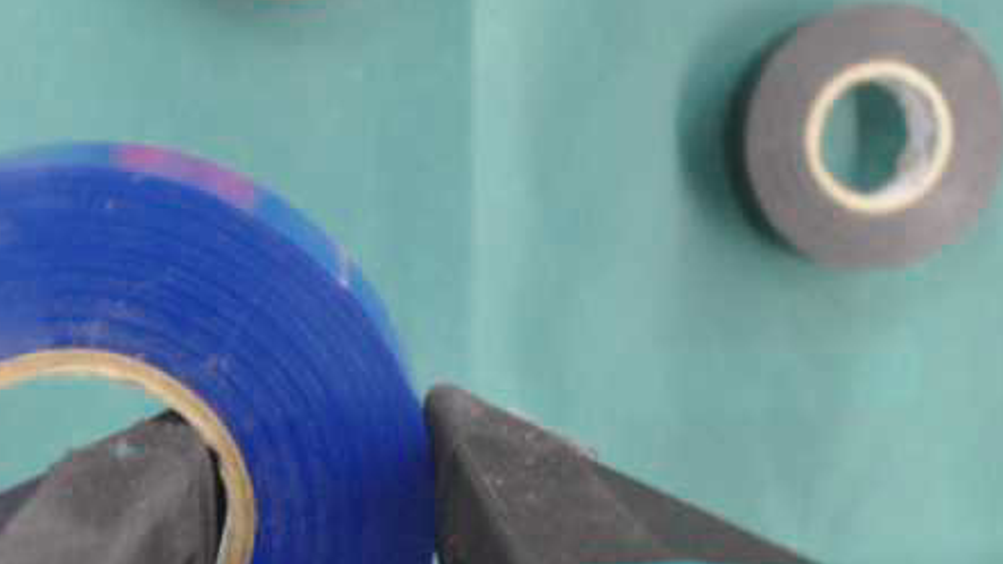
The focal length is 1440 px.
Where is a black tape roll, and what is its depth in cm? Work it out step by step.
Position in the image: (902, 48)
Edges: (876, 5), (876, 266)
Apparent span = 266 - 5 = 261 px
Physical span ~ 6.5 cm
Distance = focal length * physical span / apparent span = 1440 * 6.5 / 261 = 35.9 cm
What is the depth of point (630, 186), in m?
0.378
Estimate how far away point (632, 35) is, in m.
0.371
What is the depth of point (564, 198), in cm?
37.8
